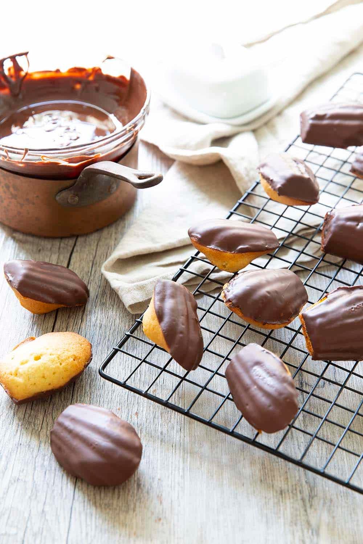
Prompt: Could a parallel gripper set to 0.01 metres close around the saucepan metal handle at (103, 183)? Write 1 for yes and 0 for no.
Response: 0

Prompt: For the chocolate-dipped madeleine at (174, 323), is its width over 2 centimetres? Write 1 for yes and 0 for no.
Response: 1

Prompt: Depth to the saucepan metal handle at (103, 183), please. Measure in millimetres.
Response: approx. 821 millimetres

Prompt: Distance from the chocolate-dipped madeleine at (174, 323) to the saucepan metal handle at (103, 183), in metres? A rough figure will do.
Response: approx. 0.19 metres

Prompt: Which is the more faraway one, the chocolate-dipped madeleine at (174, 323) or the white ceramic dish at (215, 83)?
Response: the white ceramic dish

